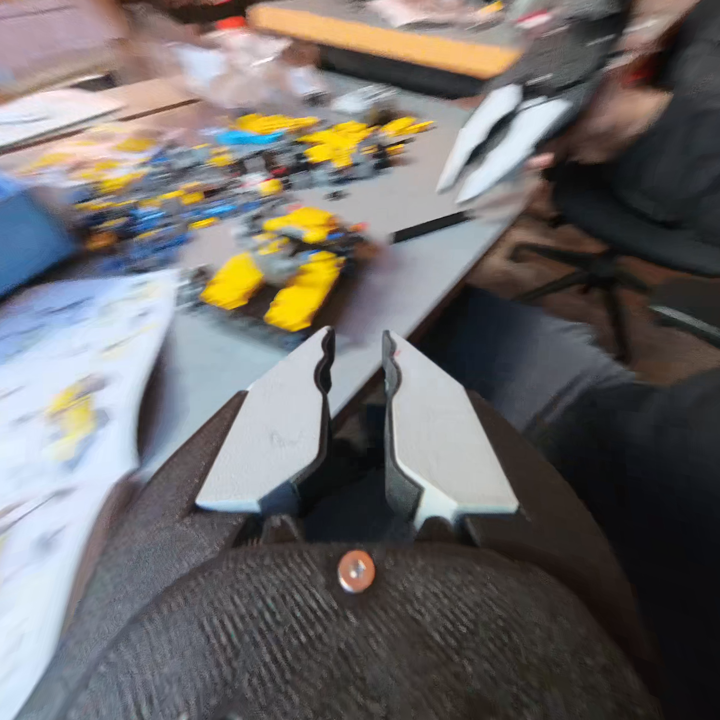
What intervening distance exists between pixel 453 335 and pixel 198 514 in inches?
13.29

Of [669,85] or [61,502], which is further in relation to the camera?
[669,85]

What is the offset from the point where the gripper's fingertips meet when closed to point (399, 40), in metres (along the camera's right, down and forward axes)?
(0.072, -0.555, 0.387)

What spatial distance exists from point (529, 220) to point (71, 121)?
5.703ft

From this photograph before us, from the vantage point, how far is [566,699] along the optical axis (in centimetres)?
3.8

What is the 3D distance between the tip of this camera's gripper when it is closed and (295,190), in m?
0.293

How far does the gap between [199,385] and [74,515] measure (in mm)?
89

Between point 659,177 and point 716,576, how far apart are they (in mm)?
927

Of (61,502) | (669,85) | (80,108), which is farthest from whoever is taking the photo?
(669,85)

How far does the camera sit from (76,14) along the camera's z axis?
16.70 inches

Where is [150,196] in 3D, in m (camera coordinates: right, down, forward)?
(-0.234, -0.182, 0.336)

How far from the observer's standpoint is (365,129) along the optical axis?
453mm

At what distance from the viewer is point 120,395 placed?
0.194 metres

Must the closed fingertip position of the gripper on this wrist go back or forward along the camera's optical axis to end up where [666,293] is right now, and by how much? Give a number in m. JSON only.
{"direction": "forward", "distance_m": 0.173}

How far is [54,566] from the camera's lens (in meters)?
0.128

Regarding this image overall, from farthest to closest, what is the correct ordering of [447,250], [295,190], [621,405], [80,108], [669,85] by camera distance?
1. [669,85]
2. [80,108]
3. [295,190]
4. [447,250]
5. [621,405]

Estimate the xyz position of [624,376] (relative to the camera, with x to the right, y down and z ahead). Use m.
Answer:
(0.281, 0.017, 0.321)

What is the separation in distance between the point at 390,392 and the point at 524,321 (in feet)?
1.050

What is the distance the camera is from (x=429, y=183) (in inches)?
14.92

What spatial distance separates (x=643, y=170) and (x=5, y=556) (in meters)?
1.130

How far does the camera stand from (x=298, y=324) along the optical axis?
200 mm

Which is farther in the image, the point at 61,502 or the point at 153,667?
the point at 61,502

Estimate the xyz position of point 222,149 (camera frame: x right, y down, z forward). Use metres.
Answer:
(-0.194, -0.298, 0.426)

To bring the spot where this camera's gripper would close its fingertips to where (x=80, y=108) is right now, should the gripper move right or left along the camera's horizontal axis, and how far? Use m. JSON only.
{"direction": "left", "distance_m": 0.452}

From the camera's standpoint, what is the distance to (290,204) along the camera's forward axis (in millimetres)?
343

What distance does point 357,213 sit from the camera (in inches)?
13.22

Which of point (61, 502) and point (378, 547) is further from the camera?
point (61, 502)
